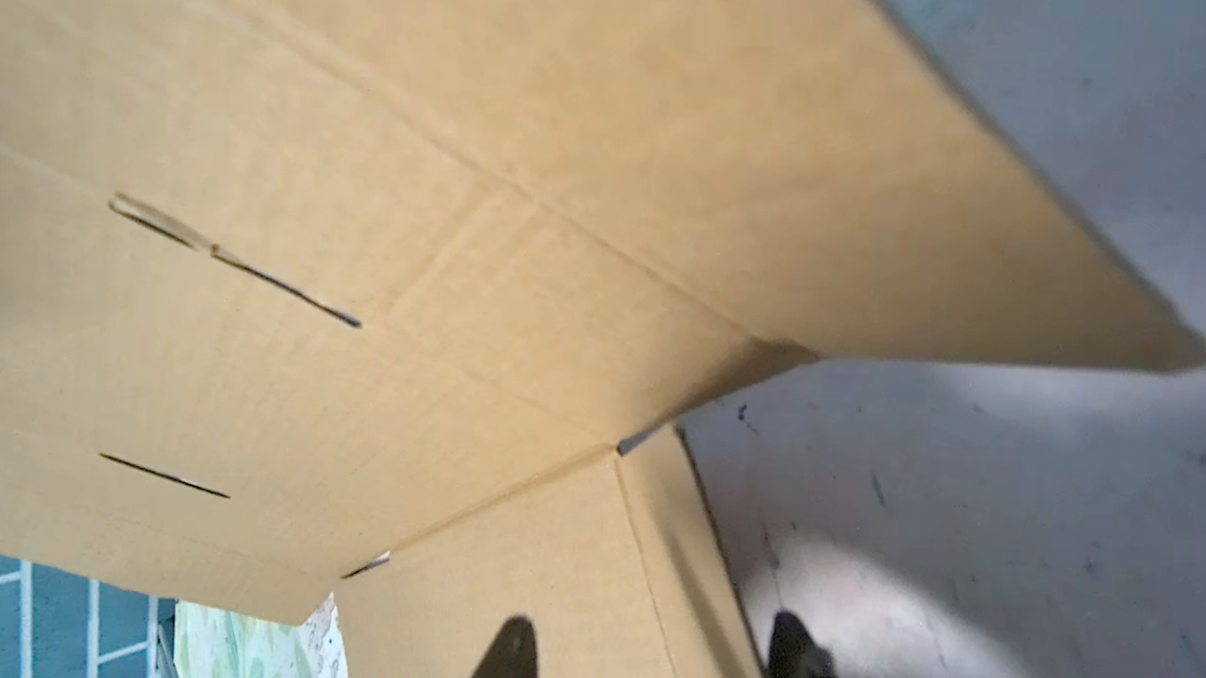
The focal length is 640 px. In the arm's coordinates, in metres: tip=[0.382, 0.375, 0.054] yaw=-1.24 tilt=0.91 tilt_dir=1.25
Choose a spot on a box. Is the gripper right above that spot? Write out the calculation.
Box: pixel (322, 116)
Where the gripper would land: (775, 573)
Gap right in the picture ~ -0.002 m
Gap up in the picture ~ 0.065 m
Picture right, in the arm's axes = (cos(yaw), sin(yaw)) = (cos(-1.24), sin(-1.24)) = (0.325, -0.946)
Picture up, in the arm's axes = (-sin(yaw), cos(yaw)) = (0.946, 0.325)
Move = gap right * picture right + gap up * picture up = -0.002 * (0.325, -0.946) + 0.065 * (0.946, 0.325) = (0.061, 0.023) m
Target = tip + move = (0.382, 0.375) + (0.061, 0.023) = (0.443, 0.398) m
Distance to move = sqrt(0.061**2 + 0.023**2) = 0.065 m
Lined up (within 0.02 m)? 0.065 >= 0.02, so no
